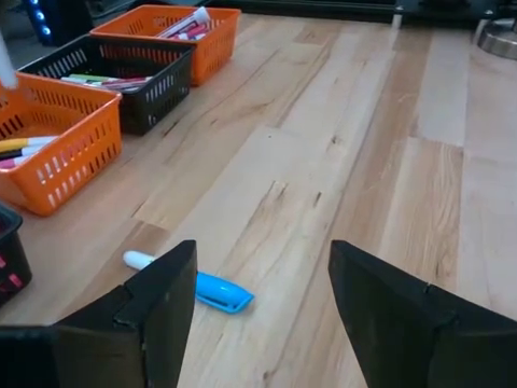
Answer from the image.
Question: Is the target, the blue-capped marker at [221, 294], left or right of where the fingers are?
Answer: left

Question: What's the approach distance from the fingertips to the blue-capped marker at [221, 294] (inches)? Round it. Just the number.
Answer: 3

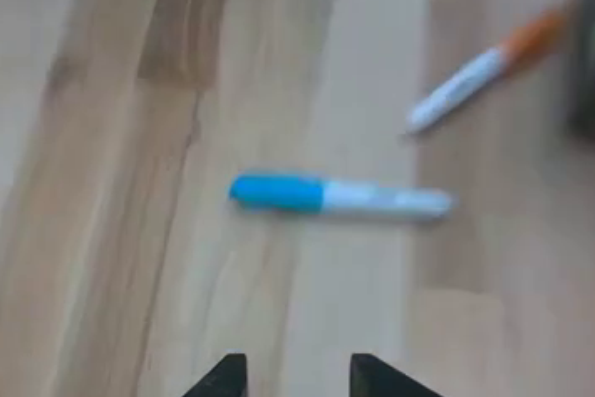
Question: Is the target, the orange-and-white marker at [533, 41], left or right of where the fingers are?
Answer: right

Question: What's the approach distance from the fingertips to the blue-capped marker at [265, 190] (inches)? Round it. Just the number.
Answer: 5

